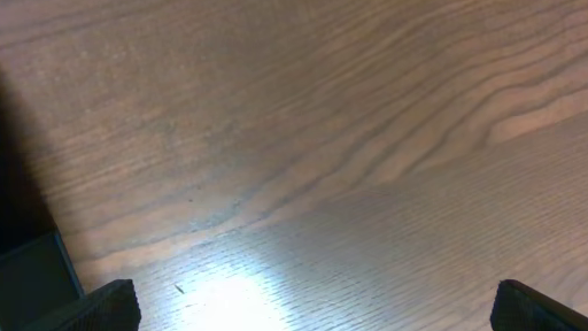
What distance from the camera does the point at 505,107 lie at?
312mm

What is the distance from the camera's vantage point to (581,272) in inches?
13.20

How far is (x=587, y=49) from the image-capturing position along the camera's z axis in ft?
1.012

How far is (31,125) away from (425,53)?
0.319m

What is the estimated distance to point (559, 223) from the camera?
12.92 inches

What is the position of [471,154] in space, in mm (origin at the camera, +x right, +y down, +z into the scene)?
(154, -9, 316)

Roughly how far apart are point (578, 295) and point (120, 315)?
41.1 centimetres

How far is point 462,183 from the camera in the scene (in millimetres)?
319

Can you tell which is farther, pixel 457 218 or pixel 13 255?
pixel 457 218

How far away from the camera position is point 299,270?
1.061ft

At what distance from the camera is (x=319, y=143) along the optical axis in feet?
1.016

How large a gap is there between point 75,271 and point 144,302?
0.202ft

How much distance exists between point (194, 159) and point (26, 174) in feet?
0.433

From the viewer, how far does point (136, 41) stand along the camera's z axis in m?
0.295

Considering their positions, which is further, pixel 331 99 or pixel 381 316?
pixel 381 316

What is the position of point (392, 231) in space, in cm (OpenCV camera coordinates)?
(8.6, 5.8, 32.2)

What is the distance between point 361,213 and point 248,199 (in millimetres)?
97

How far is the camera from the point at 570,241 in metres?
0.331

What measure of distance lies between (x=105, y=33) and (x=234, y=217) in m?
0.174

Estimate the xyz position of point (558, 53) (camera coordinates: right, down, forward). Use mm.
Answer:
(227, -96, 308)

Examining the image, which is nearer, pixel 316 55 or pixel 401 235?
pixel 316 55
